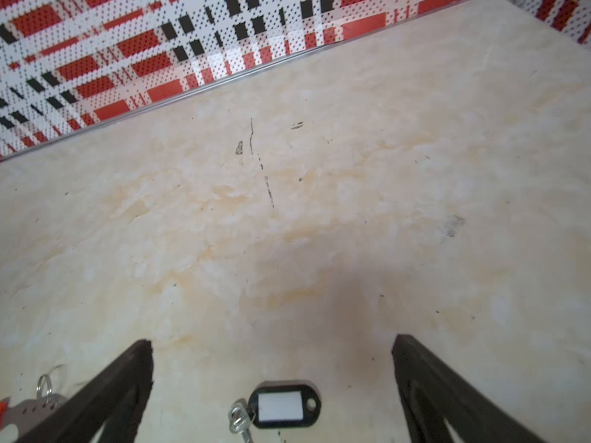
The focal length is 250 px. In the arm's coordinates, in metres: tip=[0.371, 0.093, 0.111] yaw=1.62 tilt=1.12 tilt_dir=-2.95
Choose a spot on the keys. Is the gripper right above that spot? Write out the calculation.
Keys: pixel (282, 408)
Where the gripper would land: (309, 381)
Gap right in the image ≈ -0.019 m
Gap up in the image ≈ -0.013 m
Image right, in the arm's axes = (cos(yaw), sin(yaw)) = (cos(1.62), sin(1.62)) = (-0.049, 0.999)
Image up, in the arm's axes = (-sin(yaw), cos(yaw)) = (-0.999, -0.049)
Move = gap right · image right + gap up · image up = -0.019 · (-0.049, 0.999) + (-0.013) · (-0.999, -0.049) = (0.014, -0.018) m
Target = tip + move = (0.371, 0.093) + (0.014, -0.018) = (0.385, 0.075) m
Length of the move = √(0.014² + (-0.018)²) = 0.023 m
Lined up (within 0.02 m)? 0.023 ≥ 0.02, so no
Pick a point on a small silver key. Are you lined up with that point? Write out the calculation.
Small silver key: pixel (238, 420)
Where the gripper would land: (309, 381)
Gap right in the image ≈ -0.051 m
Gap up in the image ≈ -0.020 m
Image right, in the arm's axes = (cos(yaw), sin(yaw)) = (cos(1.62), sin(1.62)) = (-0.049, 0.999)
Image up, in the arm's axes = (-sin(yaw), cos(yaw)) = (-0.999, -0.049)
Move = gap right · image right + gap up · image up = -0.051 · (-0.049, 0.999) + (-0.020) · (-0.999, -0.049) = (0.022, -0.050) m
Target = tip + move = (0.371, 0.093) + (0.022, -0.050) = (0.393, 0.043) m
Length of the move = √(0.022² + (-0.050)²) = 0.055 m
Lined up (within 0.02 m)? 0.055 ≥ 0.02, so no
